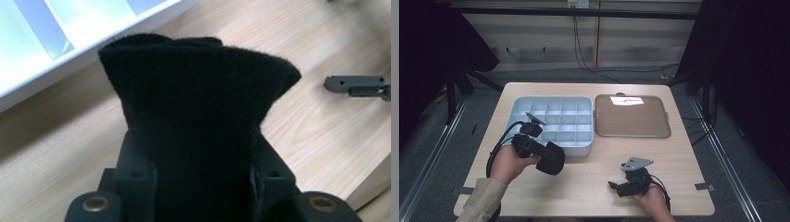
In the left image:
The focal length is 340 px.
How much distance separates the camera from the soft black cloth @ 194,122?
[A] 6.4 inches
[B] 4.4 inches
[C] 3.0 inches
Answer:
C
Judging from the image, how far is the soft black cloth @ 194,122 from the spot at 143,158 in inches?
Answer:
0.7 inches
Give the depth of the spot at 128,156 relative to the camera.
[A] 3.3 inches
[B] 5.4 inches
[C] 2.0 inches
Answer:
A
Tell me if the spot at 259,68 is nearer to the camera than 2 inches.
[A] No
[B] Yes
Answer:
A
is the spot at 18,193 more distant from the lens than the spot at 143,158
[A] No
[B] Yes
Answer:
B
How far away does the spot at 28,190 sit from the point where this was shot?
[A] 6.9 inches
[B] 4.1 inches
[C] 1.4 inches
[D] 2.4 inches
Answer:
A
